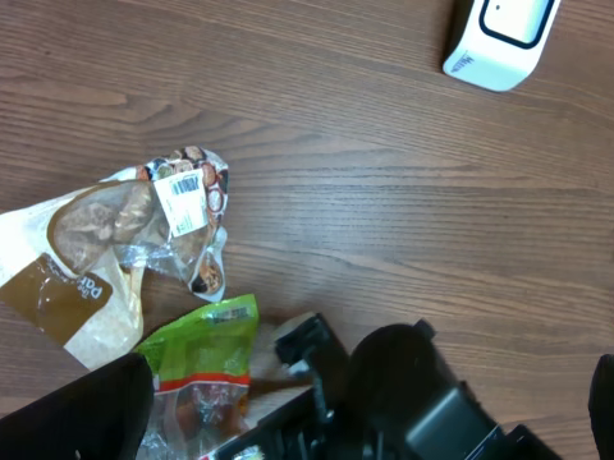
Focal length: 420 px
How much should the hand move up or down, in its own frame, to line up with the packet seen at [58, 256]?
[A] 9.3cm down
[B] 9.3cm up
A
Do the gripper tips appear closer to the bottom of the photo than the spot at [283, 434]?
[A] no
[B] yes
A
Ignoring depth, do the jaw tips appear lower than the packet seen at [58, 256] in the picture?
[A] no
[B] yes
B
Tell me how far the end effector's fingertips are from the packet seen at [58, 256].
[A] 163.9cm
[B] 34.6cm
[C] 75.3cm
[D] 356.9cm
B
